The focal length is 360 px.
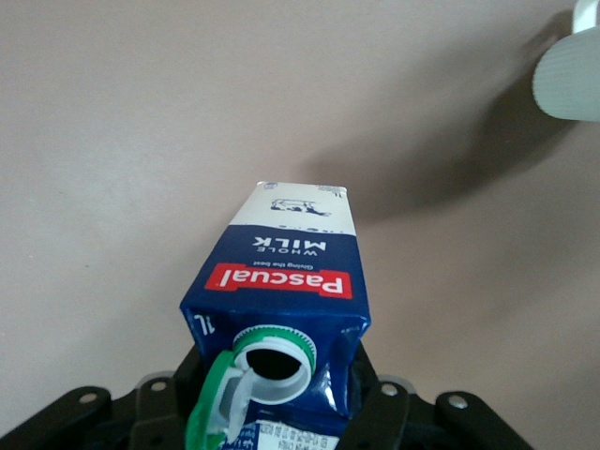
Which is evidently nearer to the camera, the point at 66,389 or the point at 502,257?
the point at 502,257

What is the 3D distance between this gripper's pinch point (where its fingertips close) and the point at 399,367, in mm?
335

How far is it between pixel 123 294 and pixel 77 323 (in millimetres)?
74

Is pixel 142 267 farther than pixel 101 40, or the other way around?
pixel 142 267

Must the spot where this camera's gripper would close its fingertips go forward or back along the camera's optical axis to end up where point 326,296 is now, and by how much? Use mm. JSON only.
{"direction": "back", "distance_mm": 20}

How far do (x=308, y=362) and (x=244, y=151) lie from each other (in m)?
0.277

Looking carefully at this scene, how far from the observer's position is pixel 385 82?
35.3 cm

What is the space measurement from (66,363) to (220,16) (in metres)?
0.445

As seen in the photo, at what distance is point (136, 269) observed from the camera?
0.414 metres

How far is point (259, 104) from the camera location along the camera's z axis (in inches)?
14.15

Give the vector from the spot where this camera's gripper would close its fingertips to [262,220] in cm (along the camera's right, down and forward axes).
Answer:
(-1.4, -6.7, 5.4)

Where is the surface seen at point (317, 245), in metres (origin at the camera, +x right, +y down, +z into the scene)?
(0.007, 0.008, 0.190)

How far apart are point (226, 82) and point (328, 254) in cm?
24.9

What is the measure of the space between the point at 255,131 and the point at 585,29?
0.305 metres

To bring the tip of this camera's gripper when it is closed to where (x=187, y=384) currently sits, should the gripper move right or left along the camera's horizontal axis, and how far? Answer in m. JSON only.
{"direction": "left", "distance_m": 0.028}

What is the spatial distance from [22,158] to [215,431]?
392 mm

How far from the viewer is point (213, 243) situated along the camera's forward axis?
0.405 m

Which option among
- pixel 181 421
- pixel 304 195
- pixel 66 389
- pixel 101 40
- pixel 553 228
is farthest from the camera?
pixel 66 389

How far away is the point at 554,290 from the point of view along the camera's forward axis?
0.419 m

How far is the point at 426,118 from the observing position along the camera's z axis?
0.363 meters

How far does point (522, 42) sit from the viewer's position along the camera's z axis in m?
0.341

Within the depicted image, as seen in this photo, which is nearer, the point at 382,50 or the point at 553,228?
the point at 382,50

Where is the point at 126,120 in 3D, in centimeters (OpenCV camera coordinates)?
(-17.9, -11.0, 36.5)

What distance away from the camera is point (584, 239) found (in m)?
0.400

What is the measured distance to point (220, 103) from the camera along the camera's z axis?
35.9 centimetres

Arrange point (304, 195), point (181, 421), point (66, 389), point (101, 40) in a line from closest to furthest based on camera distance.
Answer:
point (181, 421) < point (304, 195) < point (101, 40) < point (66, 389)

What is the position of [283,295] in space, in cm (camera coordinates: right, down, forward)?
(-0.8, 2.7, 14.5)
